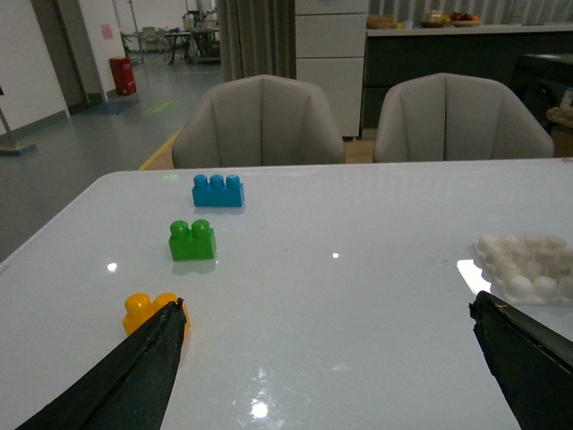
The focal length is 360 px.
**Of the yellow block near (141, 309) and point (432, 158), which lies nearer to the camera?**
the yellow block near (141, 309)

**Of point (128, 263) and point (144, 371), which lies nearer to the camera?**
point (144, 371)

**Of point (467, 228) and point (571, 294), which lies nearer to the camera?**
point (571, 294)

